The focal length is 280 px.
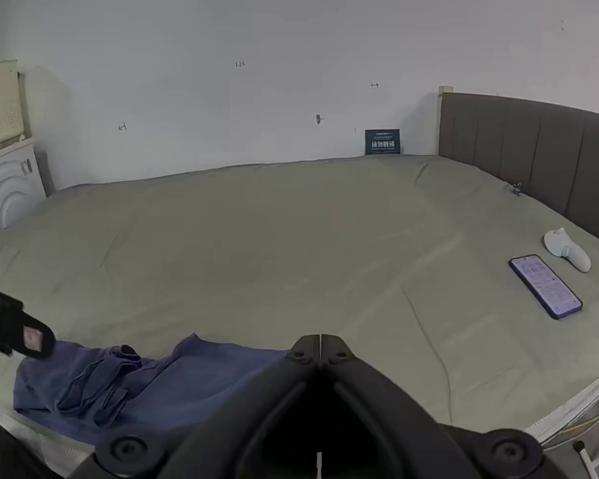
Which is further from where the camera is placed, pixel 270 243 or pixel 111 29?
pixel 111 29

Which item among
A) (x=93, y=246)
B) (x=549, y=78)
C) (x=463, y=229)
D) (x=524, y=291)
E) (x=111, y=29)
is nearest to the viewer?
(x=524, y=291)

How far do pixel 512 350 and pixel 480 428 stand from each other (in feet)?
0.419

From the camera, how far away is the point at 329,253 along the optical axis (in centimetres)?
52.5

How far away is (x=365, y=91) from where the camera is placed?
1.125 meters

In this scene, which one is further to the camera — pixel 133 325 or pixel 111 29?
pixel 111 29

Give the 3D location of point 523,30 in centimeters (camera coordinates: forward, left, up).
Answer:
(87.9, -123.7, 115.1)

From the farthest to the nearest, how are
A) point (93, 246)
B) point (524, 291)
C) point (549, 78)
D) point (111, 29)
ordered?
point (549, 78) → point (111, 29) → point (93, 246) → point (524, 291)

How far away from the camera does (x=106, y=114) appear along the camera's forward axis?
110.2 cm

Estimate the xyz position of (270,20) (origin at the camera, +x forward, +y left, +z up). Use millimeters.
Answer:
(954, 148, 951)

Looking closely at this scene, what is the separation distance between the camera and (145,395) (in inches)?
9.38

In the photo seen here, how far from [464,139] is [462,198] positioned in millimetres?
446

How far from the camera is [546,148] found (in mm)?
514

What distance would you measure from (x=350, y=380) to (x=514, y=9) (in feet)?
6.188

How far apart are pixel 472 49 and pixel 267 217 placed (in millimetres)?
1346

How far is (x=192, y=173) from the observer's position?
3.880 ft

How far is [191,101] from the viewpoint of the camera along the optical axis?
1114mm

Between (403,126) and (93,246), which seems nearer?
(93,246)

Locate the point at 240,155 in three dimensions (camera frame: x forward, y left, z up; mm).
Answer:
(1247, 284, 392)

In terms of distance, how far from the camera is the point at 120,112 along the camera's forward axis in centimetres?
110.6

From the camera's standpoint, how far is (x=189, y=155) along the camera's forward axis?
1232 mm

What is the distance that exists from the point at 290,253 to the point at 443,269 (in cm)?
28.8

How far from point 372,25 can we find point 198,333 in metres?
1.332
